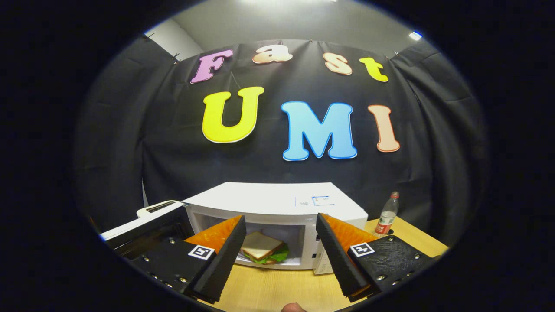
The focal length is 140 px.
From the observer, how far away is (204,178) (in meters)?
0.614

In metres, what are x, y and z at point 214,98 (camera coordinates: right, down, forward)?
(-0.342, -0.365, 0.618)

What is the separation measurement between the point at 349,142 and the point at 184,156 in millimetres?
833

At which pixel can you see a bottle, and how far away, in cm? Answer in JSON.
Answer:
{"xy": [386, 215], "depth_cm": 33.8}

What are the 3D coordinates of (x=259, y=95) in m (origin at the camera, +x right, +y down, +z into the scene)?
(-0.095, -0.344, 0.606)

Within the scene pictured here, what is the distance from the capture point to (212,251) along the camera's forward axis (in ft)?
0.208

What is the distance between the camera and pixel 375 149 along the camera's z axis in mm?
562

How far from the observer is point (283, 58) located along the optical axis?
61.0 centimetres

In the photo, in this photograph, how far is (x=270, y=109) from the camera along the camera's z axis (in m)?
0.602

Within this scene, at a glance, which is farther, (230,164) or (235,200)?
(230,164)

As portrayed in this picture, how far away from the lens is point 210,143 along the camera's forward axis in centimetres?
61.4

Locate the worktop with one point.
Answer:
[277,290]

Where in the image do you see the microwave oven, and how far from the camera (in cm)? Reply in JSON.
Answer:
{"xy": [277, 204], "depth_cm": 28.6}

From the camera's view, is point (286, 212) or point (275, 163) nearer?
point (286, 212)

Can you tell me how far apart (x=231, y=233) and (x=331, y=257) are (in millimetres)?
88

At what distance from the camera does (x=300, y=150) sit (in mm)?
589

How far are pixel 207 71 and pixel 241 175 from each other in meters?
0.775

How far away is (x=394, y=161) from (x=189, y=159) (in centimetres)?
108.1

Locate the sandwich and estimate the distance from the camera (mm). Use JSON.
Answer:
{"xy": [262, 248], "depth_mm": 293}

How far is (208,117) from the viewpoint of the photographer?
612 millimetres
